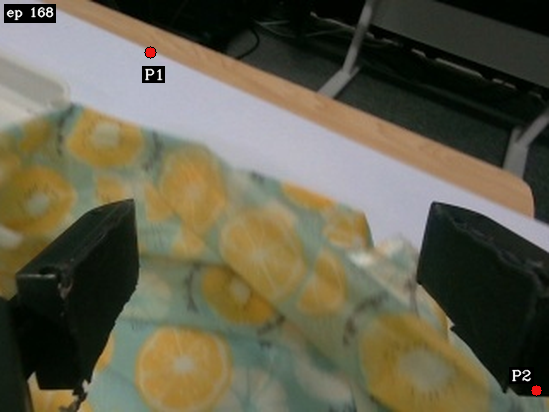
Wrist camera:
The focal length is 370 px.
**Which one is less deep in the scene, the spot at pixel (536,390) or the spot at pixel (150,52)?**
spot at pixel (536,390)

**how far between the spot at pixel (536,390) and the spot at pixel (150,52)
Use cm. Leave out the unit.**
43.6

